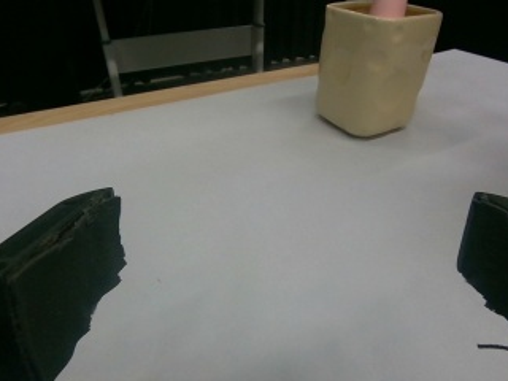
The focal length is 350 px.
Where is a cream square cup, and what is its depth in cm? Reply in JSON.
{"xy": [377, 50], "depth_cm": 28.8}
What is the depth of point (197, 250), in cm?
22.3
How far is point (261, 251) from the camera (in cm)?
22.2
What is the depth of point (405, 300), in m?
0.194
